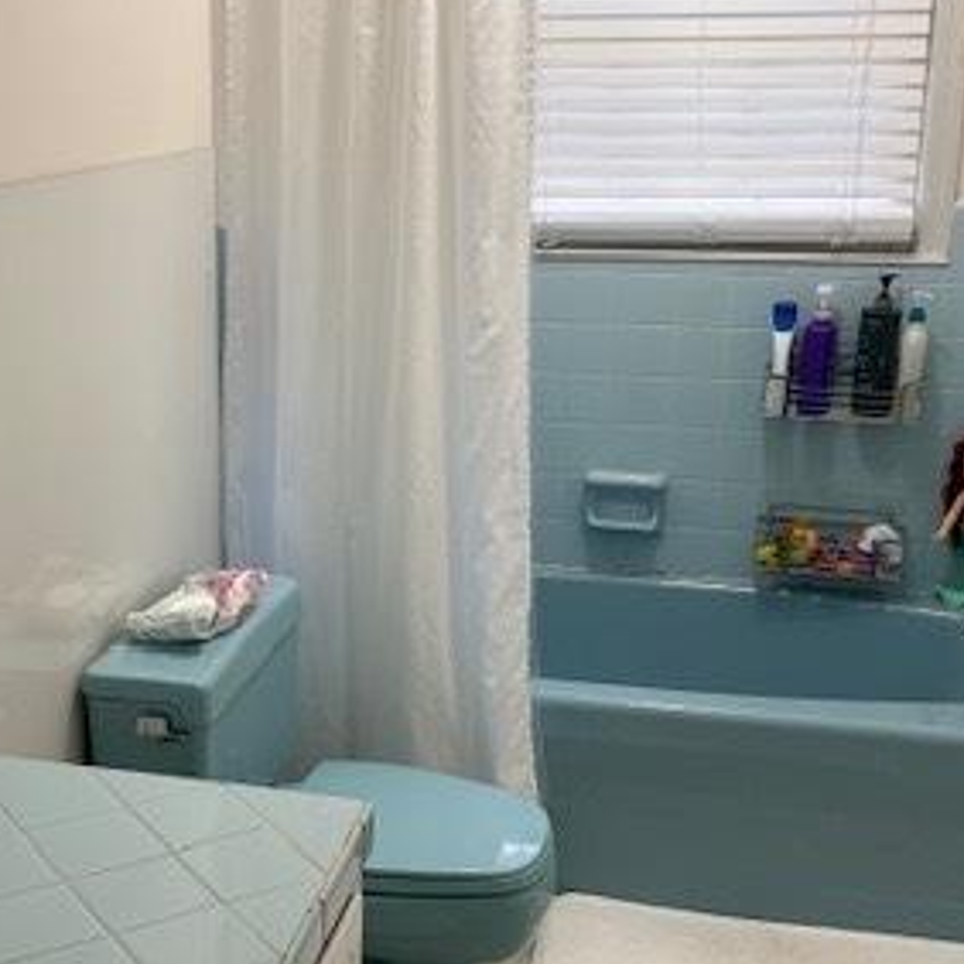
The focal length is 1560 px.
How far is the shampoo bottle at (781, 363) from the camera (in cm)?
326.0
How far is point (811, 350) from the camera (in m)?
3.262
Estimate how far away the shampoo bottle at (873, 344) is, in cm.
322.5
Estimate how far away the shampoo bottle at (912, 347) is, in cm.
319.7
